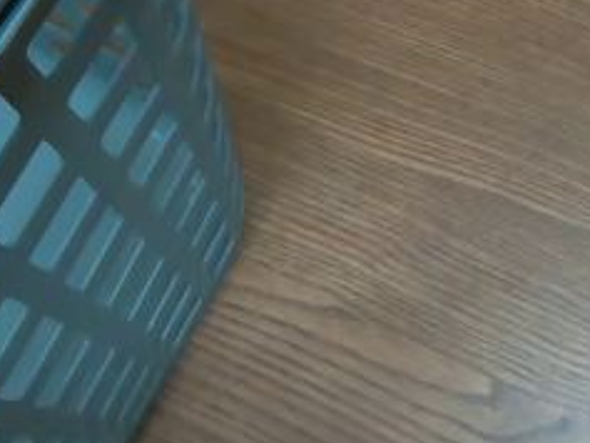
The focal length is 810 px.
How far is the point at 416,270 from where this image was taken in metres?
0.401

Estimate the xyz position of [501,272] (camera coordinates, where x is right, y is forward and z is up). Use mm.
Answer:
(103, 393, -25)

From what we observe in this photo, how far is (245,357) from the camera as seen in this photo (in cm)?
40.1

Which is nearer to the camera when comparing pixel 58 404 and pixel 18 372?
pixel 18 372

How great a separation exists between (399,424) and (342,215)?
0.364ft

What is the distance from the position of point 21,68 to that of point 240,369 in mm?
230

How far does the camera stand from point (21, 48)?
19.3cm

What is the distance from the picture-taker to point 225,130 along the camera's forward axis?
1.128ft

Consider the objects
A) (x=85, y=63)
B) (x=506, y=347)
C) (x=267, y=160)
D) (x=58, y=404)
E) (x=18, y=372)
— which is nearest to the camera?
(x=85, y=63)

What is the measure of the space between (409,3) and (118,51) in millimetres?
250

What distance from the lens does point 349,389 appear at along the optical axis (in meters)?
0.386

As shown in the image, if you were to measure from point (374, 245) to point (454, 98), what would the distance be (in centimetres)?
9.2

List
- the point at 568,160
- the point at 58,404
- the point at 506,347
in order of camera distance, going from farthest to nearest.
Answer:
the point at 568,160 > the point at 506,347 > the point at 58,404

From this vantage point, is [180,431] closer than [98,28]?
No

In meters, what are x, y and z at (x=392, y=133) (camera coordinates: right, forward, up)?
(0.052, 0.431, 0.046)

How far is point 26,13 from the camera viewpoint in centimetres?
18.7

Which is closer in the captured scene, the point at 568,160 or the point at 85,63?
the point at 85,63

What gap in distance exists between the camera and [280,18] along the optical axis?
1.535ft

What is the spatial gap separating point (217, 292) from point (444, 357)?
0.118 meters

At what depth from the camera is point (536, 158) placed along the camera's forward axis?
1.350 feet

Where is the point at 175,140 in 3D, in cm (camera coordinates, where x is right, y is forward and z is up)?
(-4.1, 30.0, 2.8)

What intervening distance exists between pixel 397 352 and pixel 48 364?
17.3 cm

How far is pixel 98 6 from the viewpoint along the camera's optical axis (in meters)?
0.222
